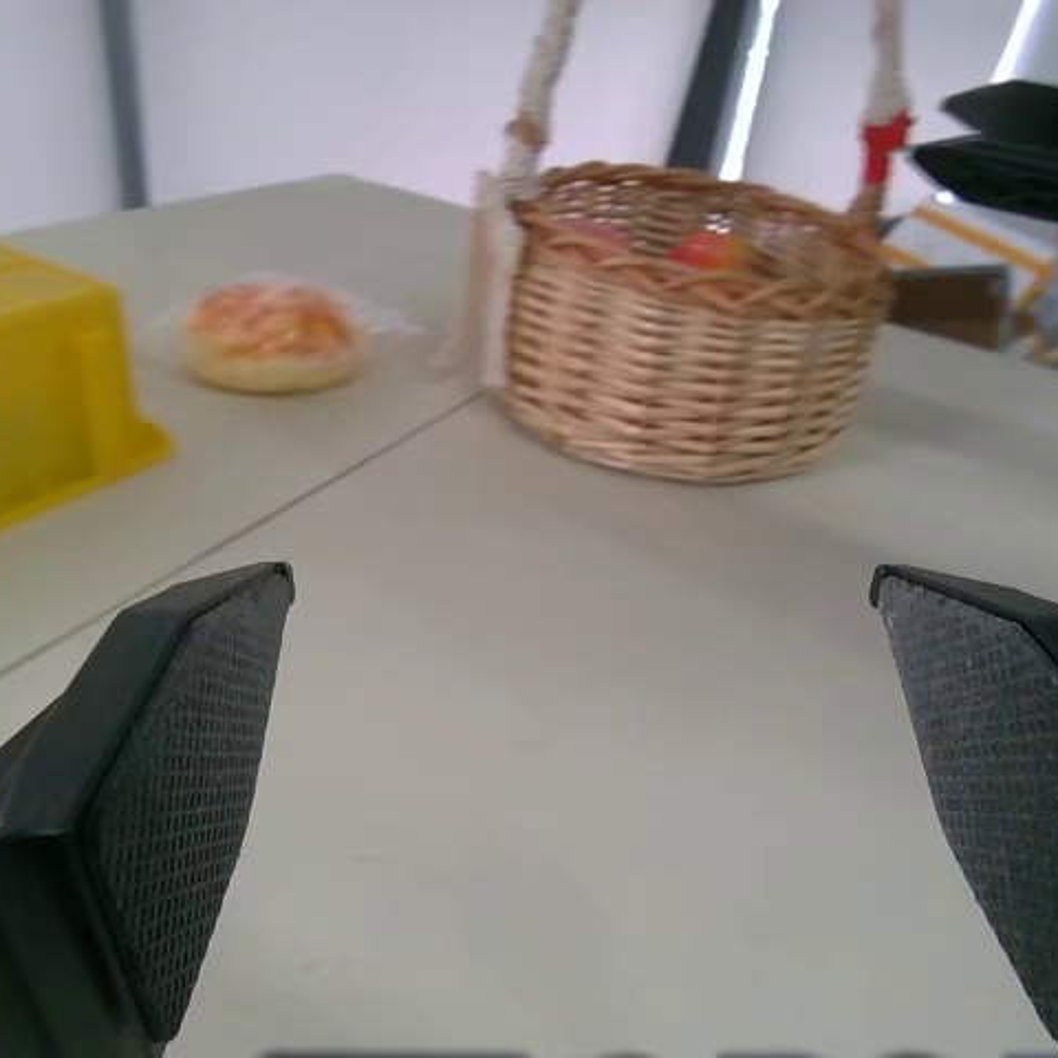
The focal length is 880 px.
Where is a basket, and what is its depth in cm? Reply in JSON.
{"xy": [695, 329], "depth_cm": 36.9}
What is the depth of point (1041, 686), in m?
0.073
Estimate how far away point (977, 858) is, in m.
0.082
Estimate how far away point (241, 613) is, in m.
0.088
